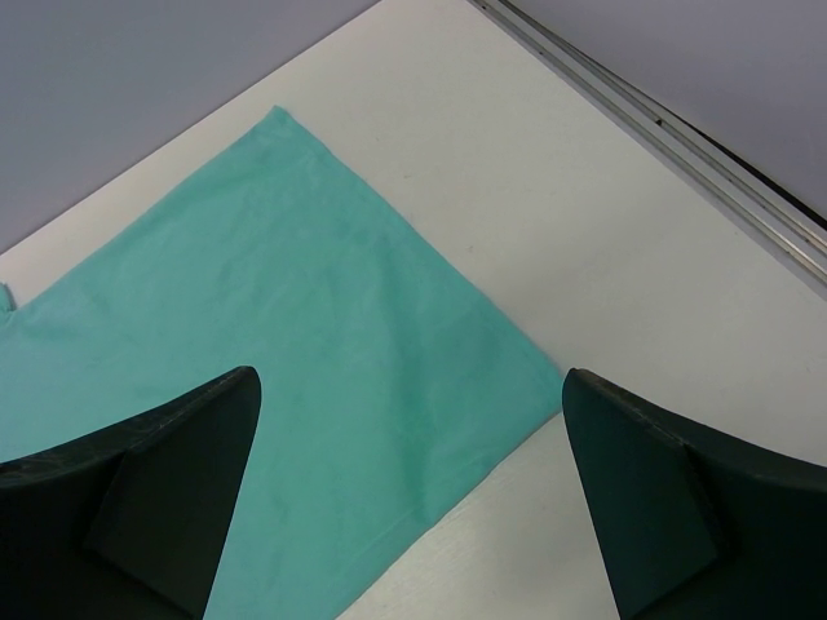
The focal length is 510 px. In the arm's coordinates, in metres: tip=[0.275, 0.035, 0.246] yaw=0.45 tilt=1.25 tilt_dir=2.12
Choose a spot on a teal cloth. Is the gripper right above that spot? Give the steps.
Teal cloth: at (274, 265)
Going straight down, the gripper lands at: (495, 453)
Error right in the picture ≈ -0.201 m
Error up in the picture ≈ 0.178 m
Picture right, in the arm's axes = (cos(yaw), sin(yaw)) = (cos(0.45), sin(0.45)) = (0.900, 0.435)
Picture up, in the arm's axes = (-sin(yaw), cos(yaw)) = (-0.435, 0.900)
Move = error right × picture right + error up × picture up = -0.201 × (0.900, 0.435) + 0.178 × (-0.435, 0.900) = (-0.258, 0.073) m
Goal = tip + move = (0.275, 0.035) + (-0.258, 0.073) = (0.017, 0.108) m
Length of the move = √((-0.258)² + 0.073²) = 0.268 m
Lined up (within 0.02 m)? 0.268 ≥ 0.02, so no
